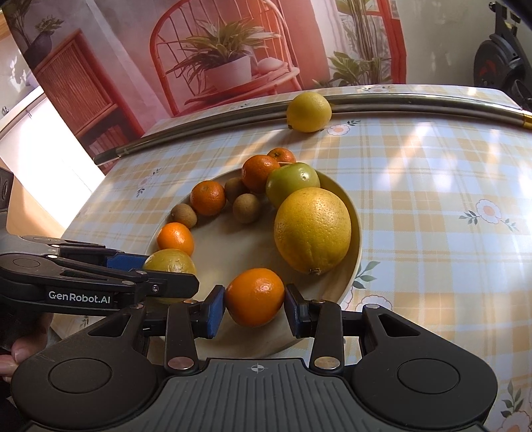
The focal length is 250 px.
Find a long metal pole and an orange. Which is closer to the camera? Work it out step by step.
Long metal pole: pixel (416, 103), depth ≈ 25.7 cm
Orange: pixel (255, 296), depth ≈ 12.5 cm
Depths: 12.5 < 25.7
Closer to the camera: orange
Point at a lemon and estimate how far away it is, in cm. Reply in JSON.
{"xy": [309, 111], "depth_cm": 28.0}
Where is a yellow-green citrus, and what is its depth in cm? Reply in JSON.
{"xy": [169, 263], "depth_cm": 18.3}
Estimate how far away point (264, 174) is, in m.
0.224
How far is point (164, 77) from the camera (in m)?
0.578
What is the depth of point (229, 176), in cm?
26.3
